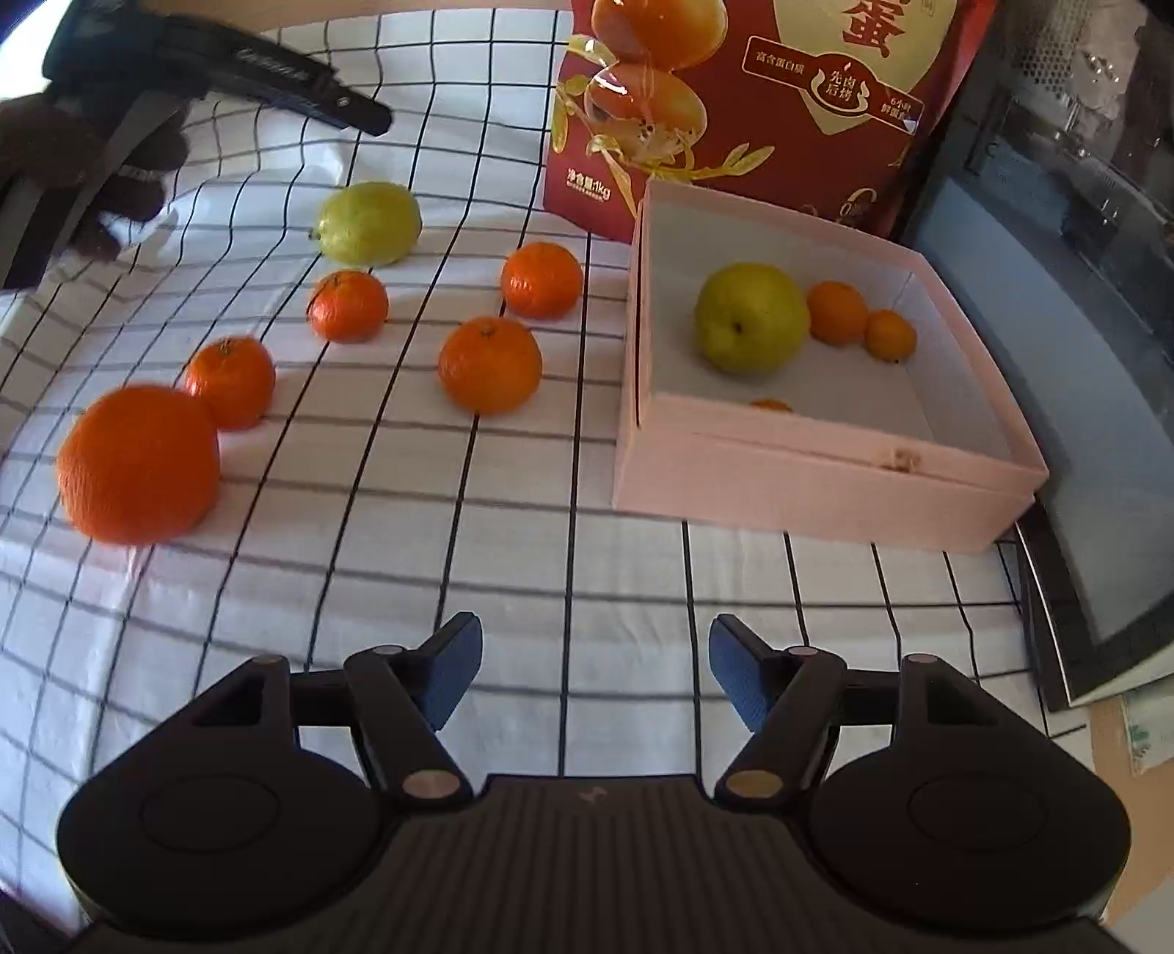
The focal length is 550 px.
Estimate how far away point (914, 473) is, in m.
0.195
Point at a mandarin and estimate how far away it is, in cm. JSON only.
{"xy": [348, 303], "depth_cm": 25.3}
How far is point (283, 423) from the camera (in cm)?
23.8
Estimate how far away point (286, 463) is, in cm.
22.6
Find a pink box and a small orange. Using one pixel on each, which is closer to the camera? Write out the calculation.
Pink box: at (923, 452), depth ≈ 18.7 cm
Small orange: at (491, 362), depth ≈ 22.9 cm
Compare the depths: 18.7 < 22.9
Closer to the camera: pink box
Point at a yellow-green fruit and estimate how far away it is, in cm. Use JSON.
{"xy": [368, 223], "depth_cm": 26.8}
